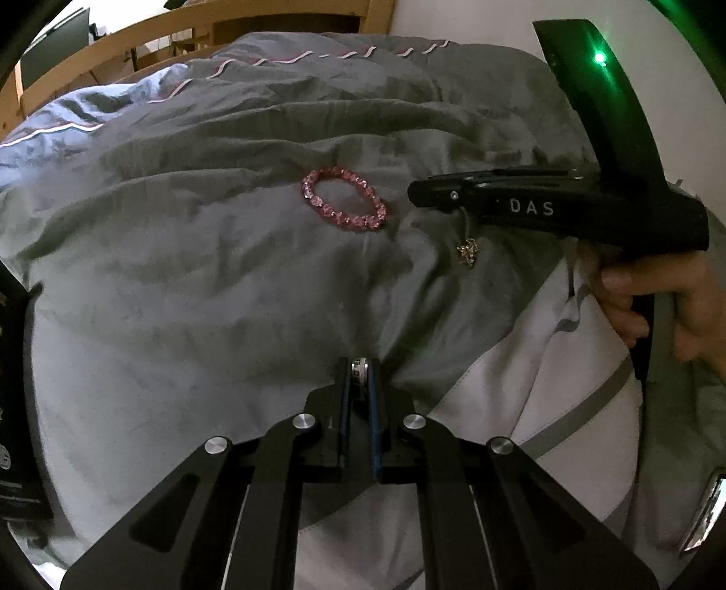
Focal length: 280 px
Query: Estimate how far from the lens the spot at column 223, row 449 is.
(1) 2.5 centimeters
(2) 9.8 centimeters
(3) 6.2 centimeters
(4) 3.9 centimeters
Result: (3) 6.2 centimeters
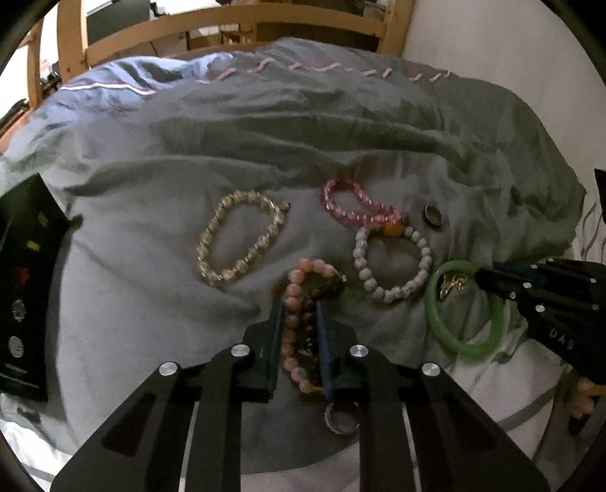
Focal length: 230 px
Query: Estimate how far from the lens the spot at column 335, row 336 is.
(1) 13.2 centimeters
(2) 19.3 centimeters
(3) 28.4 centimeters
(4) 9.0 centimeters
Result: (4) 9.0 centimeters
